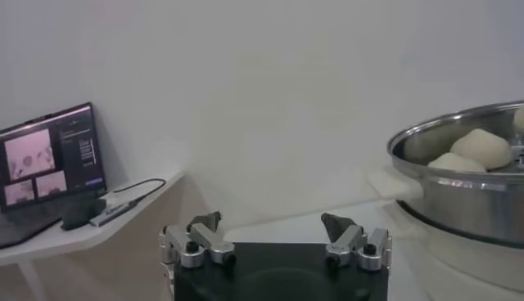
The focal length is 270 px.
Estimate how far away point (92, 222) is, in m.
0.474
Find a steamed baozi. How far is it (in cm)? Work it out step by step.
Pixel: (450, 161)
Edges: (436, 159), (482, 166)
Size in pixels = sqrt((482 - 436)^2 + (166 - 159)^2) = 47 px
Physical size ≈ 5.9 cm
Distance from the camera = focal length * physical size / size in pixels = 270 * 5.9 / 47 = 33.9 cm
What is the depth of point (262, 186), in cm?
72.6
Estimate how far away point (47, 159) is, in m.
0.774
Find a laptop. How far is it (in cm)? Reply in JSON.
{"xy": [51, 169], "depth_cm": 77.0}
